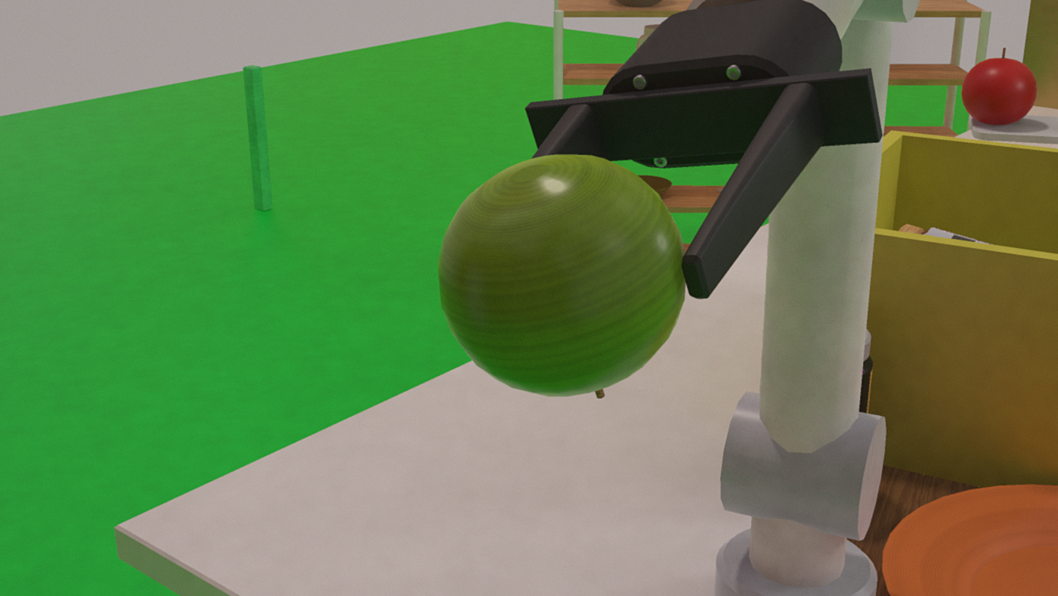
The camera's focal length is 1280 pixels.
distance camera to pixel [419, 235]: 352.0 centimeters
pixel [960, 224] vs pixel [841, 425] farther: Pixel [960, 224]
pixel [240, 297] compared to pixel [1019, 368], nearer: Pixel [1019, 368]
nearer the camera, pixel [934, 313] or pixel [889, 206]: Pixel [934, 313]
pixel [1019, 368] ↔ pixel [240, 297] distance: 245.6 centimeters
